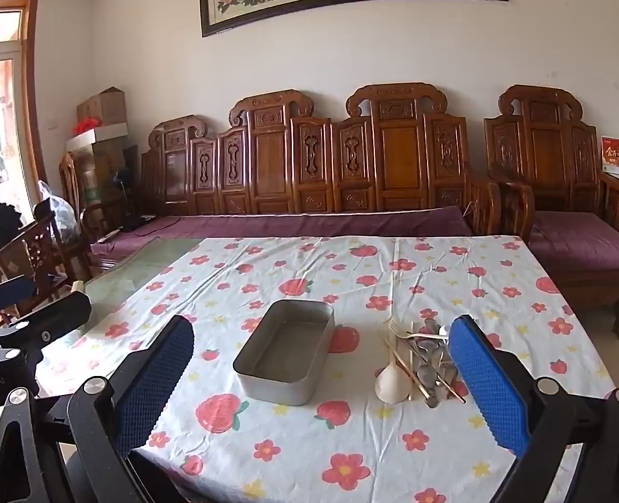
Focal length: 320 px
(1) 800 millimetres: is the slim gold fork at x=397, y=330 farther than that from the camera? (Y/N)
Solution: N
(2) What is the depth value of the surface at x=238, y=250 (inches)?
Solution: Maybe 39.8 inches.
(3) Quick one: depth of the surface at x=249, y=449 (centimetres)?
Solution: Its depth is about 36.3 centimetres.
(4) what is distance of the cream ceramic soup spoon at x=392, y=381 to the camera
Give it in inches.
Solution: 16.5 inches.
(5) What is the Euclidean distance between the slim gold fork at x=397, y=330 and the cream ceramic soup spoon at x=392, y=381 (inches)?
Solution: About 6.1 inches apart.
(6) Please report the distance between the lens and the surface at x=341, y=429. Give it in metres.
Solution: 0.383 metres or so.
